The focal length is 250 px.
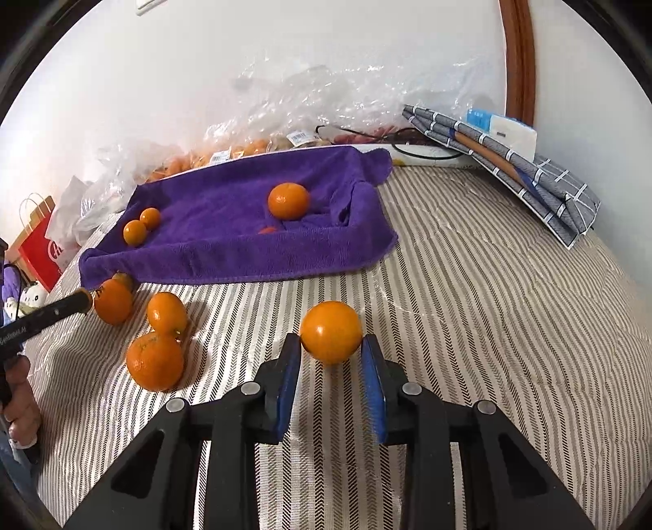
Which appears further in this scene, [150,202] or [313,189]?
[150,202]

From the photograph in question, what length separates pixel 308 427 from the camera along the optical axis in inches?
4.38

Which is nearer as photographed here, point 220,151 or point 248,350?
point 248,350

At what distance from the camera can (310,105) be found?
1.235 ft

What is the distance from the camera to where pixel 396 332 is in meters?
0.149

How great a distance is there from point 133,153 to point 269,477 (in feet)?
1.706

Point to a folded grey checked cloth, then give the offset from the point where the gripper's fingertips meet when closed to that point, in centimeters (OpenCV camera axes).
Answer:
(530, 175), offset (21.8, -14.8, 6.5)

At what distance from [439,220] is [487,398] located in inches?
6.93

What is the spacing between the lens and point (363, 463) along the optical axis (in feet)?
0.313

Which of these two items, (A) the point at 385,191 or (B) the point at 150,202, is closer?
(A) the point at 385,191

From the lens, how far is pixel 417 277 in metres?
0.179

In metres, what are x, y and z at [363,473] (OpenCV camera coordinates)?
(0.015, 0.093, 0.092)

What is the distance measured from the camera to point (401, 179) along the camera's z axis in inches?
11.85

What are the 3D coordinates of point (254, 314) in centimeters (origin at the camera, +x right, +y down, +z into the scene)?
(-5.4, 2.6, 17.0)

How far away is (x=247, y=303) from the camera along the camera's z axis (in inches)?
7.01

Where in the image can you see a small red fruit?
(267, 230)

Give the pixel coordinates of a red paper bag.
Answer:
(41, 245)

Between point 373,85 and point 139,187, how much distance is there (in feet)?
1.395

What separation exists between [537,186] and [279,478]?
33.4cm

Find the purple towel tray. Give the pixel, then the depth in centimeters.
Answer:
(228, 261), 18.2 centimeters

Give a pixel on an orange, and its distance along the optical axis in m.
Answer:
(331,332), 0.107 m

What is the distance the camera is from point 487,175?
12.07 inches
